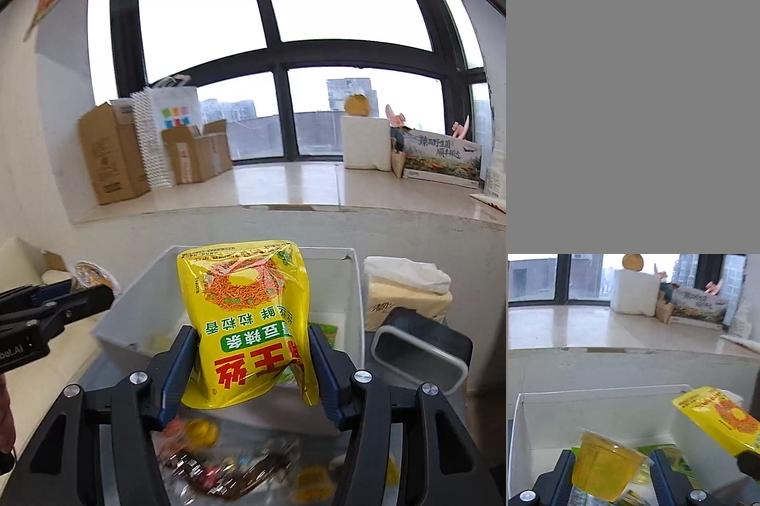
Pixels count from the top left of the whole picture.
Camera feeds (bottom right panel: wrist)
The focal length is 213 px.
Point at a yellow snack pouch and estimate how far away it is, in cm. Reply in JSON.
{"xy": [724, 423], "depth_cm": 15.0}
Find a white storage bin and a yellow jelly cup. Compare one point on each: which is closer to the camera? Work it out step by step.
White storage bin: at (603, 413), depth ≈ 35.0 cm
Yellow jelly cup: at (605, 465), depth ≈ 11.1 cm
Compare the depths: 11.1 < 35.0
Closer: yellow jelly cup
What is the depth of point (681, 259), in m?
0.880
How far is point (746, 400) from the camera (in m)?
0.691
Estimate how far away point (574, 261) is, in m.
0.787
